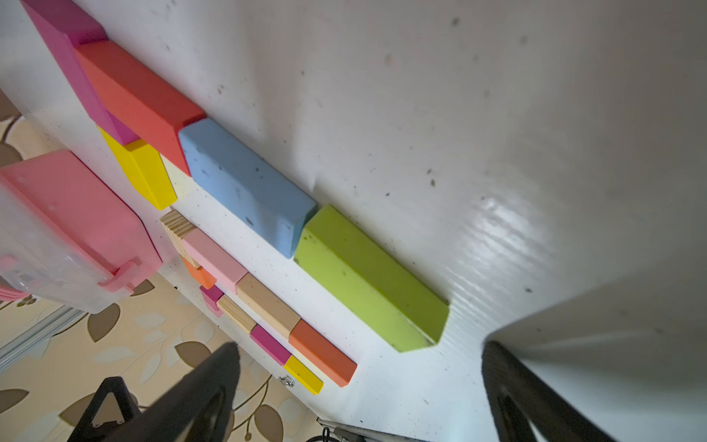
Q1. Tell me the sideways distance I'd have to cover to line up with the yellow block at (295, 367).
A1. Left by 83 mm

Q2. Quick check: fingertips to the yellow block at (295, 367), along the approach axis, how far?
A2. 142 mm

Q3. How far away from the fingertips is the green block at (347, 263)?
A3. 37 mm

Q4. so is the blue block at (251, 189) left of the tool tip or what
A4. Yes

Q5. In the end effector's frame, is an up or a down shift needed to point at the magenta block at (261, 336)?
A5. Down

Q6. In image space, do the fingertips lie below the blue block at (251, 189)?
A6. Yes

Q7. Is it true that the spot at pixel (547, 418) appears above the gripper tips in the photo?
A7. No

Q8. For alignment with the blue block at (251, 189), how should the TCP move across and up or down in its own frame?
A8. Left by 41 mm and up by 55 mm

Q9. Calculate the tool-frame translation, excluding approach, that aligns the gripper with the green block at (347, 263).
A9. Left by 5 mm and up by 36 mm

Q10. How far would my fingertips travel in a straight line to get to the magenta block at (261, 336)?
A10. 273 mm

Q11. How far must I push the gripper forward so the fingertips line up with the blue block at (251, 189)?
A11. 25 mm

